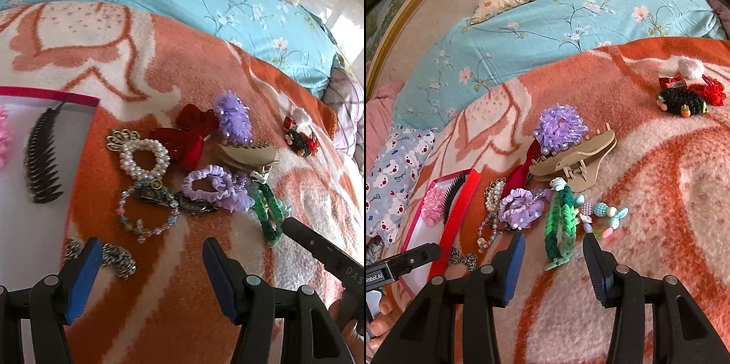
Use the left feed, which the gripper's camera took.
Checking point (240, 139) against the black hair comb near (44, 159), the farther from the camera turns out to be point (240, 139).
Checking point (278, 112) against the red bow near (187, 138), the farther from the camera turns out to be point (278, 112).
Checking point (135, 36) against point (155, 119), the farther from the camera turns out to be point (135, 36).
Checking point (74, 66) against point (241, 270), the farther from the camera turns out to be point (74, 66).
